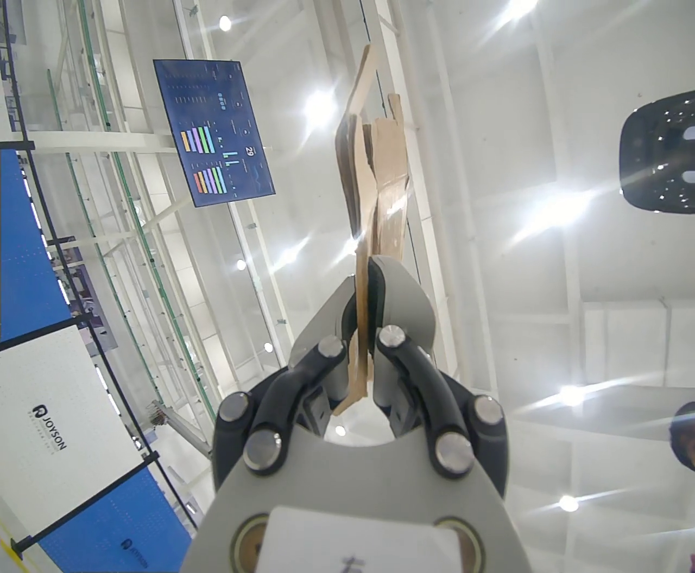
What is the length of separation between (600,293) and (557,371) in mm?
1632

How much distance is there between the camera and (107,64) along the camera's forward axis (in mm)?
3354

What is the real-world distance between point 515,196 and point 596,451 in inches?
185.17

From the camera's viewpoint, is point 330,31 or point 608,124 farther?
point 330,31

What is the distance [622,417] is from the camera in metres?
3.874

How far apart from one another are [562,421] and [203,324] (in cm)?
770.0

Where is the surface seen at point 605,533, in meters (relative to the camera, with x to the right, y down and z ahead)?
(4.906, 5.197, 4.369)

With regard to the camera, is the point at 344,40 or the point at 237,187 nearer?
the point at 237,187

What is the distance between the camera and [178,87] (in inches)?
104.57

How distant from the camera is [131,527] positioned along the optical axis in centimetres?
213.2

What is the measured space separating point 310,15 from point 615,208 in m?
5.045

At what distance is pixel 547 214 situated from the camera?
3622 millimetres

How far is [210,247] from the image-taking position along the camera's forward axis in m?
5.757

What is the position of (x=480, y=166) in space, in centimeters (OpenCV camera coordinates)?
(190.4, -158.1, 390.7)

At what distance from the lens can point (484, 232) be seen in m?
4.258

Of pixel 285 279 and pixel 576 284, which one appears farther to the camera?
pixel 285 279

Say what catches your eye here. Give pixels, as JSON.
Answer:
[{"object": "cardboard", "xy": [374, 184]}]

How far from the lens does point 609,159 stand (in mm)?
2960
